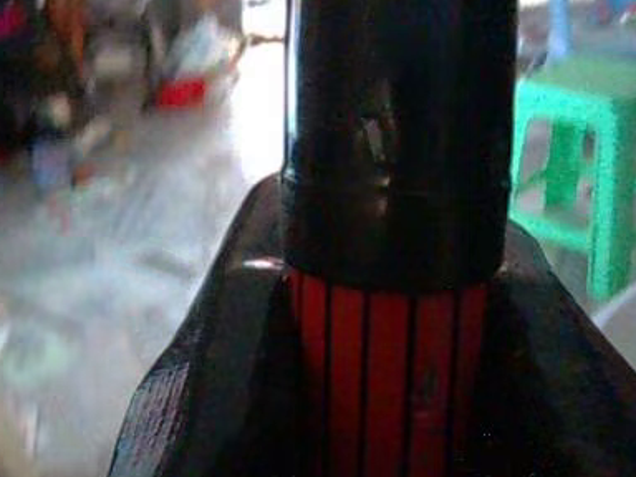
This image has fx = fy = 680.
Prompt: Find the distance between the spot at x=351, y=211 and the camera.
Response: Roughly 6.1 cm from the viewpoint.

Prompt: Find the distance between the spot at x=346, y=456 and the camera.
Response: Roughly 6.9 cm from the viewpoint.

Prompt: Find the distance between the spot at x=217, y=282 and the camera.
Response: Roughly 7.0 cm from the viewpoint.

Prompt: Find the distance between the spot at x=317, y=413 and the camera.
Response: Roughly 6.9 cm from the viewpoint.

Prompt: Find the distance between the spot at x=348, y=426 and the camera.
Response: Roughly 6.8 cm from the viewpoint.

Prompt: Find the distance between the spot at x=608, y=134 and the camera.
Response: Roughly 109.1 cm from the viewpoint.

